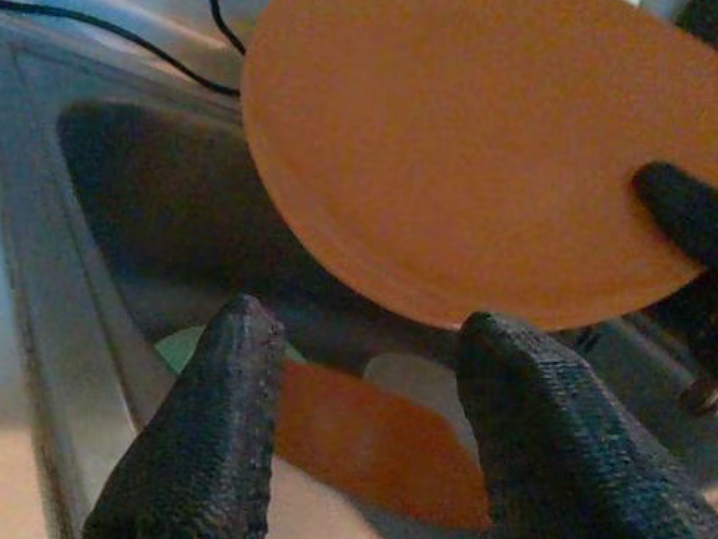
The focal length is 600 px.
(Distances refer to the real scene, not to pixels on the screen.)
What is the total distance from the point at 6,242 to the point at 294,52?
13.1 centimetres

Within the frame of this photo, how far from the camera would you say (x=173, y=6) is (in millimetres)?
472

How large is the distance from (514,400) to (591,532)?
2.0 cm

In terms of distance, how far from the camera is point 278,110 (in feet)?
0.742

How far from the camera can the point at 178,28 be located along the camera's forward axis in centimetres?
47.8

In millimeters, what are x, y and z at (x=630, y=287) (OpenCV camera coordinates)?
(101, 7, 229)

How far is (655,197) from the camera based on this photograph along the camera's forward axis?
0.796 feet

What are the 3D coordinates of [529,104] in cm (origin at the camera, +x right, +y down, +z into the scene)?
(7.6, -7.3, 27.3)

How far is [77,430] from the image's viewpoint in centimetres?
14.8

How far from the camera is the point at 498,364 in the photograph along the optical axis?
8.4cm

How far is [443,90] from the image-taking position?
26.5 cm

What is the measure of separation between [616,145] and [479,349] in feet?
0.695

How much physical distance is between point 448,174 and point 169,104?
255 millimetres

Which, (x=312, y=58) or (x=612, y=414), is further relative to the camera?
(x=312, y=58)

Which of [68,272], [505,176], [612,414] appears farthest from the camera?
[505,176]

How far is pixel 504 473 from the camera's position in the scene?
0.075m

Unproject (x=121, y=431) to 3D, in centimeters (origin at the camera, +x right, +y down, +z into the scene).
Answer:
(-6.3, 4.4, 15.3)

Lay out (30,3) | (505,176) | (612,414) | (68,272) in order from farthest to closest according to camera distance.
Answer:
(30,3)
(505,176)
(68,272)
(612,414)

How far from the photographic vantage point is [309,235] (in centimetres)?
20.2

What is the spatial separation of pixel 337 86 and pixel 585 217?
11.4cm

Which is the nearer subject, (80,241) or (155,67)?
(80,241)

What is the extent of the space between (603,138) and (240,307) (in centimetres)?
22.4

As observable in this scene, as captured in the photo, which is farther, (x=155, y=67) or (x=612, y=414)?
(x=155, y=67)
